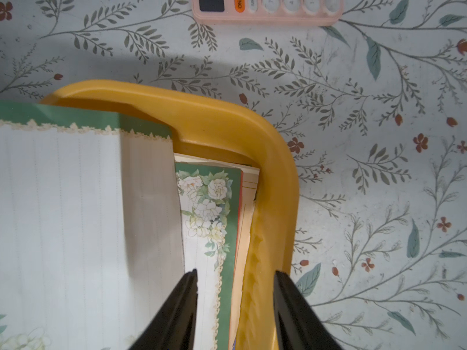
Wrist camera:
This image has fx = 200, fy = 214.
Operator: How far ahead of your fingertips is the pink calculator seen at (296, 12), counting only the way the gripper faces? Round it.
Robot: 0.16 metres forward.
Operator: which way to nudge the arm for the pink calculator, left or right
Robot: From what I can see, right.
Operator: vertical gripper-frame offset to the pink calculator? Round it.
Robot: The pink calculator is 0.13 metres up.
